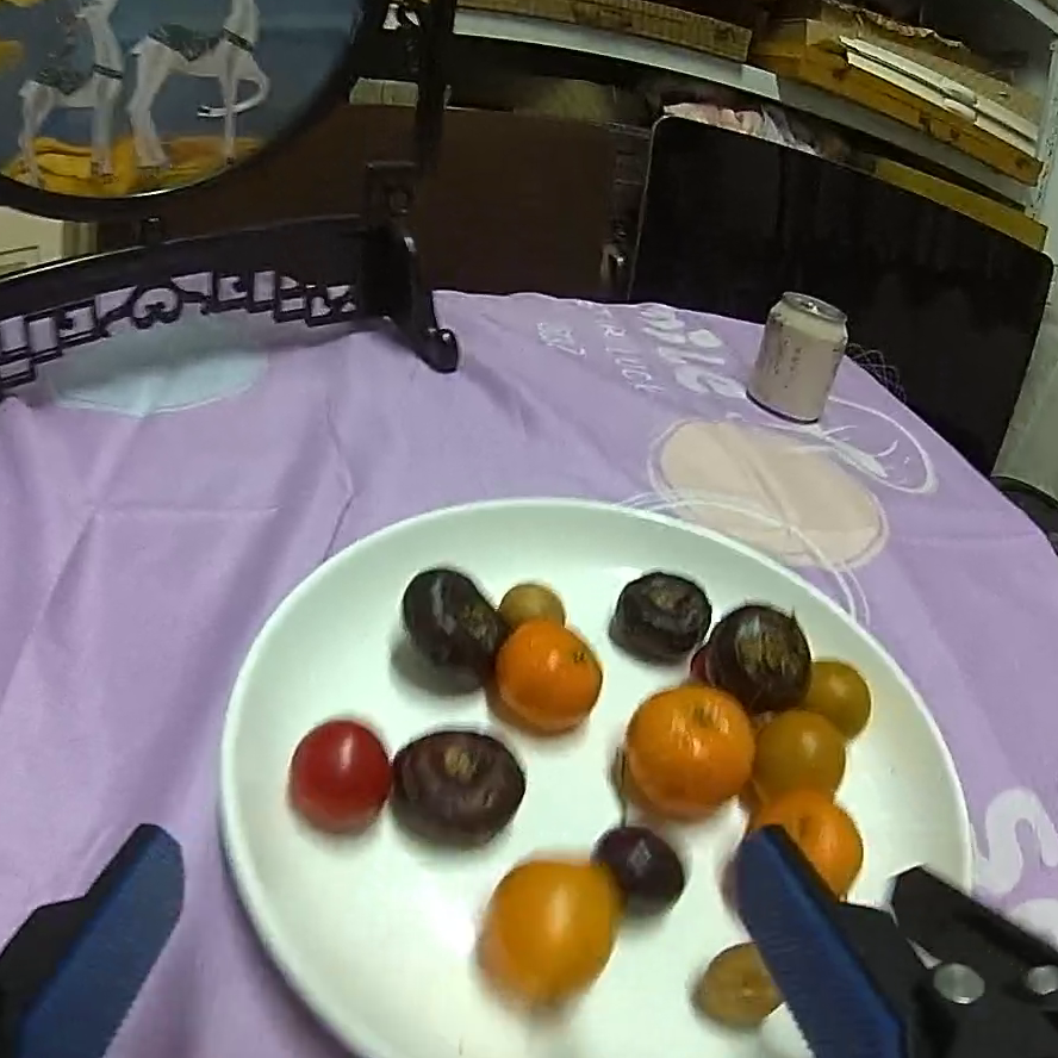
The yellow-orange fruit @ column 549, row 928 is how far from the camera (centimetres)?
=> 17.2
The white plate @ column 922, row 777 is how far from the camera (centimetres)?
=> 23.1
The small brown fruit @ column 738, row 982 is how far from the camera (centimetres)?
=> 17.6
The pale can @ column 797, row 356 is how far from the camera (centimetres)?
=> 47.6
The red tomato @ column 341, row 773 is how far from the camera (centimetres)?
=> 20.4
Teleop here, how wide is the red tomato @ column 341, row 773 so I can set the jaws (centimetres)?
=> 2.9
